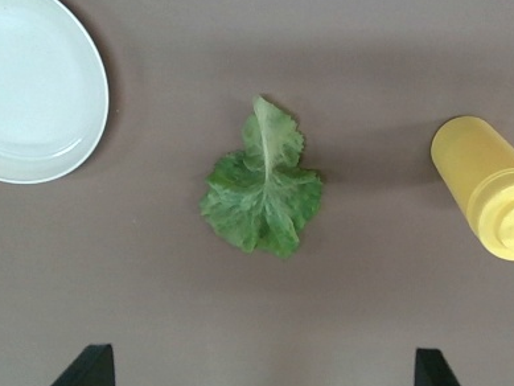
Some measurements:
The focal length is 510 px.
If the yellow bottle were picked up and set down at the leaf, which way would it have moved across the image: left or right?
Answer:
Left
If the gripper travels 60 centimetres the way it's pointing, do its fingertips pass the point level with the leaf?
Answer:
Yep
Would carrying the yellow bottle to the leaf move it farther from the camera or closer to the camera?
Answer:
Farther
